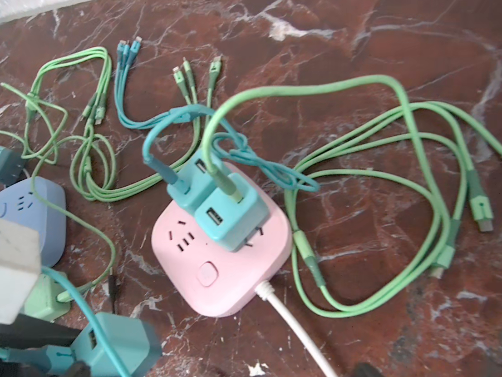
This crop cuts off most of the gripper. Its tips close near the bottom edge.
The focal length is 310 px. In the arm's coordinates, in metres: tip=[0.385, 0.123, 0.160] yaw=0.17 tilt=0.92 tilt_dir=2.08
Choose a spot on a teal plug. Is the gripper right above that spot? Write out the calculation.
Teal plug: at (228, 220)
Spot straight below the gripper: (296, 349)
Error right in the image ≈ -0.020 m
Error up in the image ≈ 0.071 m
Image right, in the arm's axes = (cos(yaw), sin(yaw)) = (cos(0.17), sin(0.17)) = (0.986, 0.169)
Image up, in the arm's axes = (-sin(yaw), cos(yaw)) = (-0.169, 0.986)
Move = error right × image right + error up × image up = -0.020 × (0.986, 0.169) + 0.071 × (-0.169, 0.986) = (-0.032, 0.067) m
Target = tip + move = (0.385, 0.123) + (-0.032, 0.067) = (0.353, 0.190) m
Length of the move = √((-0.032)² + 0.067²) = 0.074 m
Lined up (within 0.02 m)? 0.074 ≥ 0.02, so no
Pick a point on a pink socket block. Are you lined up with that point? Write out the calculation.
Pink socket block: at (216, 276)
Spot straight below the gripper: (296, 349)
Error right in the image ≈ -0.048 m
Error up in the image ≈ 0.047 m
Image right, in the arm's axes = (cos(yaw), sin(yaw)) = (cos(0.17), sin(0.17)) = (0.986, 0.169)
Image up, in the arm's axes = (-sin(yaw), cos(yaw)) = (-0.169, 0.986)
Move = error right × image right + error up × image up = -0.048 × (0.986, 0.169) + 0.047 × (-0.169, 0.986) = (-0.055, 0.038) m
Target = tip + move = (0.385, 0.123) + (-0.055, 0.038) = (0.330, 0.161) m
Length of the move = √((-0.055)² + 0.038²) = 0.067 m
Lined up (within 0.02 m)? 0.067 ≥ 0.02, so no
